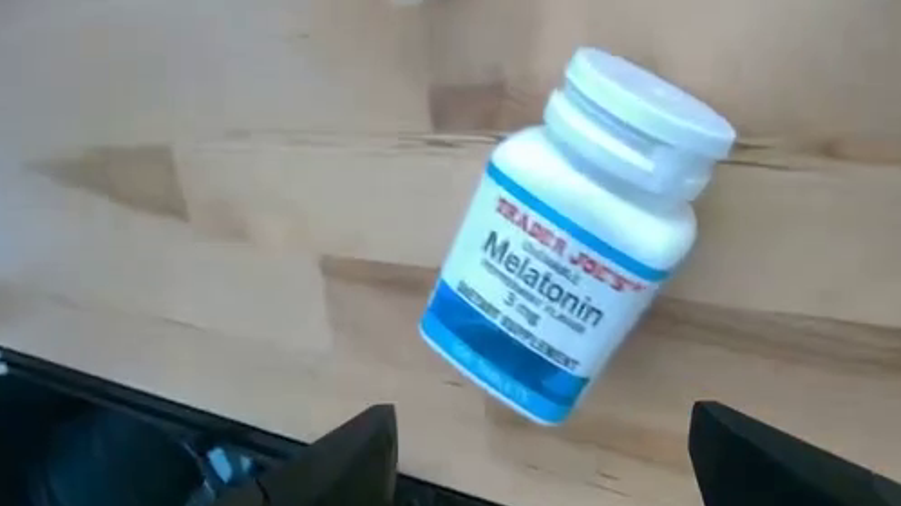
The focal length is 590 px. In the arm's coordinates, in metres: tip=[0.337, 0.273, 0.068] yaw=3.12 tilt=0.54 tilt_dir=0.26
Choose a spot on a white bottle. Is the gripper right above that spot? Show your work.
White bottle: at (576, 235)
Going straight down, the gripper lands at: (616, 344)
Offset right in the image ≈ -0.012 m
Offset up in the image ≈ 0.025 m
Image right, in the arm's axes = (cos(yaw), sin(yaw)) = (cos(3.12), sin(3.12)) = (-1.000, 0.022)
Image up, in the arm's axes = (-sin(yaw), cos(yaw)) = (-0.022, -1.000)
Move = offset right · image right + offset up · image up = -0.012 · (-1.000, 0.022) + 0.025 · (-0.022, -1.000) = (0.011, -0.025) m
Target = tip + move = (0.337, 0.273) + (0.011, -0.025) = (0.348, 0.248) m
Distance to move = √(0.011² + (-0.025)²) = 0.027 m
Lined up (within 0.02 m)? 0.027 ≥ 0.02, so no
